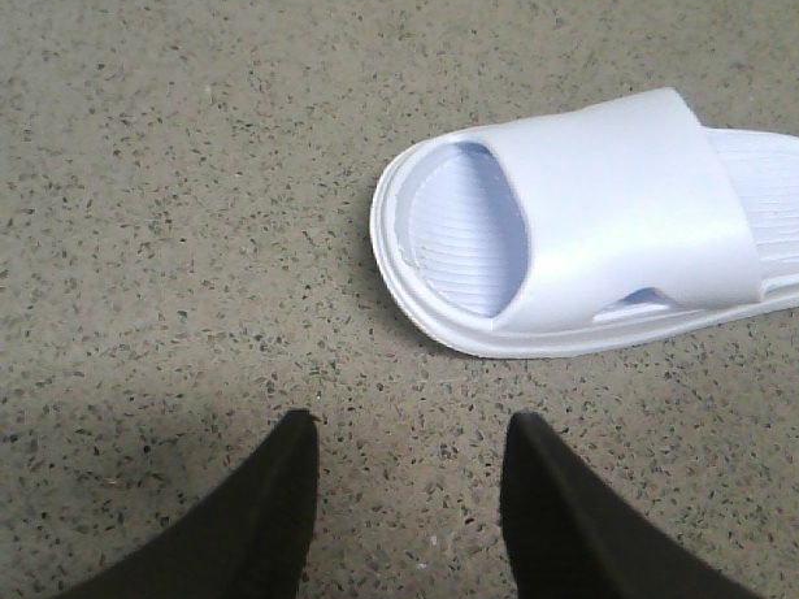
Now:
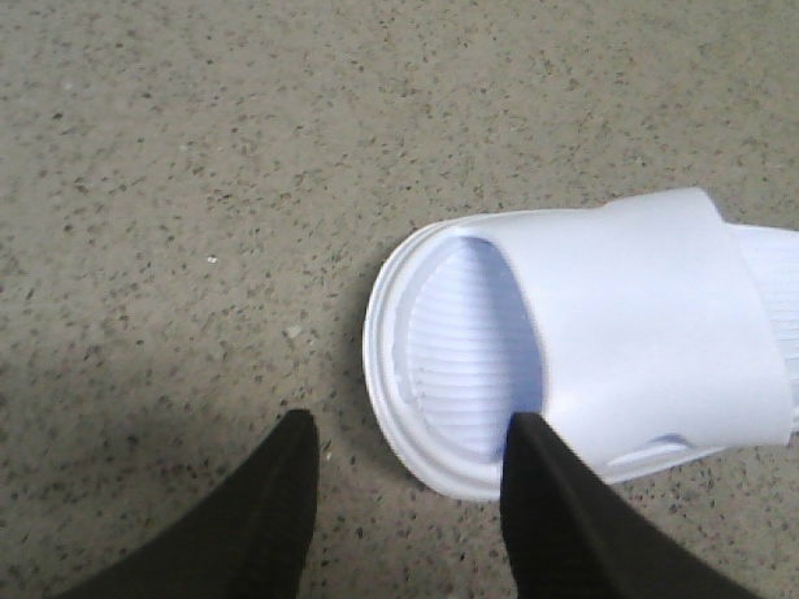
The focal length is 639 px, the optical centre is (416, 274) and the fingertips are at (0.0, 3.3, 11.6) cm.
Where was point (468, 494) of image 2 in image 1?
[471, 346]
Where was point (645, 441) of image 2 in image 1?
[624, 294]
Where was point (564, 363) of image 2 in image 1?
[545, 230]
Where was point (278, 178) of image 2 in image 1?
[292, 110]
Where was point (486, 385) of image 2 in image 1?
[483, 264]
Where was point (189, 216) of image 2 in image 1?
[217, 141]
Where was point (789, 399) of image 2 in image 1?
[756, 252]
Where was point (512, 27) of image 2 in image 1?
out of view
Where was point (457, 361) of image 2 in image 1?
[456, 246]
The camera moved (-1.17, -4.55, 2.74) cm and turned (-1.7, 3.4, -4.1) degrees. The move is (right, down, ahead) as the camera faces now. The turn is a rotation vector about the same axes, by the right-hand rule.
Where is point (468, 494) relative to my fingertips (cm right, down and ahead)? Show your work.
Same point in image 1: (471, 346)
Lens distortion: small
Corrected for the turn = (471, 346) rotated by (1.7, -3.4, 4.1) degrees = (428, 329)
Shift in y = 329 - 494 = -165 px
Pixels from centre = 329 - 274 = 55 px
Depth = (focal length · move down - pixels from centre · move ahead) / shift = (639 · (-4.55) - 55 · 2.74) / (-165) = (-2907.45 - 150.7) / (-165) = -3058.15 / (-165) = 18.5 cm
Right of the camera = (x - centre x) · depth / focal length = (468 - 416) · 18.5 / 639 = 1.5 cm
Down from the camera = (y - centre y) · depth / focal length = (494 - 274) · 18.5 / 639 = 6.4 cm
From the fingertips = (right, down, depth) - fingertips = (1.5, 6.4, 18.5) - (0.0, 3.3, 11.6) = (1.5, 3.1, 6.9) cm
Would the fingertips close on that exact spot? no
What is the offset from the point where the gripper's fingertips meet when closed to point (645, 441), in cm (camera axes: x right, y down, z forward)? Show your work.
Same point in image 1: (624, 294)
Lens distortion: small
Corrected for the turn = (624, 294) rotated by (1.7, -3.4, 4.1) degrees = (581, 288)
Shift in y = 288 - 441 = -153 px
Pixels from centre = 288 - 274 = 14 px
Depth = (focal length · move down - pixels from centre · move ahead) / shift = (639 · (-4.55) - 14 · 2.74) / (-153) = (-2907.45 - 38.36) / (-153) = -2945.81 / (-153) = 19.3 cm
Right of the camera = (x - centre x) · depth / focal length = (645 - 416) · 19.3 / 639 = 6.9 cm
Down from the camera = (y - centre y) · depth / focal length = (441 - 274) · 19.3 / 639 = 5.0 cm
From the fingertips = (right, down, depth) - fingertips = (6.9, 5.0, 19.3) - (0.0, 3.3, 11.6) = (6.9, 1.7, 7.7) cm
Would the fingertips close on that exact spot? no
